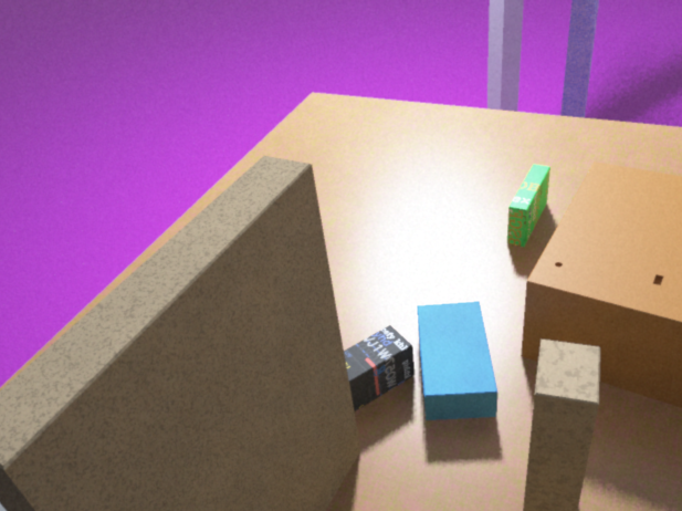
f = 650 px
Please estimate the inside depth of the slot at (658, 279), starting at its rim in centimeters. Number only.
0.4
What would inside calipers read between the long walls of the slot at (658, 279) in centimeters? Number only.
0.5
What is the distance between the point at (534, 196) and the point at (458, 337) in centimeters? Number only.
17.2
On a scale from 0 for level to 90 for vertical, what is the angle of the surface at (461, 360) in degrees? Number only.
0
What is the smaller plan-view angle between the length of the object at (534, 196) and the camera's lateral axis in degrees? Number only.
61
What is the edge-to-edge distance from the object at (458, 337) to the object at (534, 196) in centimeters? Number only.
10.6
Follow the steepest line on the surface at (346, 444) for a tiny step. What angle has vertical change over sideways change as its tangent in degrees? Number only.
90
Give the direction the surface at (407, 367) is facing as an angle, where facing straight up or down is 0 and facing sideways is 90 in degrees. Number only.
90
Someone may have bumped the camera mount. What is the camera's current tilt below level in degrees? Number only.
38
